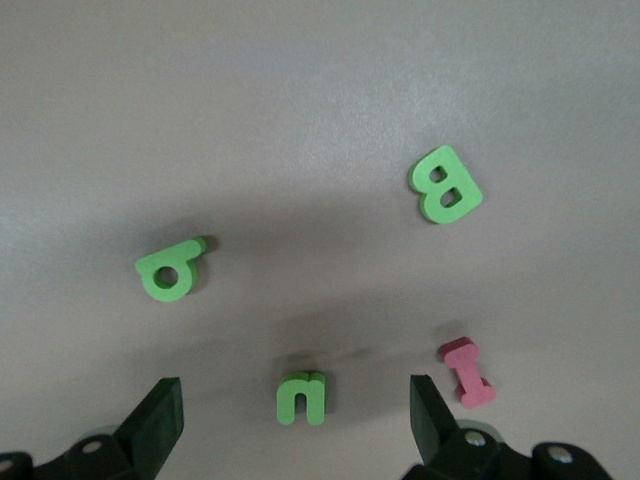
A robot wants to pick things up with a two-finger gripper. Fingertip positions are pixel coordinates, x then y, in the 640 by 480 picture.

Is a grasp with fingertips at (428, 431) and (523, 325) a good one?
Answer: Yes

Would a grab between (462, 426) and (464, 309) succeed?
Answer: Yes

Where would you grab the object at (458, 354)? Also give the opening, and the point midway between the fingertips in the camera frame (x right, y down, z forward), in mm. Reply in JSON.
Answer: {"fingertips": [[415, 406], [515, 331]], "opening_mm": 61, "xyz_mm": [70, 62, 188]}

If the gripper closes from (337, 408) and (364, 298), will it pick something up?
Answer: No

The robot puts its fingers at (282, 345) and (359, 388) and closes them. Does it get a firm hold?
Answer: No

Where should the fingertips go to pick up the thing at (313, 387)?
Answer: [[256, 394], [344, 396]]

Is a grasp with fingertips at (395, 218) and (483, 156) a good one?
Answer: Yes

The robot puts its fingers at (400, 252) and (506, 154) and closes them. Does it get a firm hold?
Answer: Yes

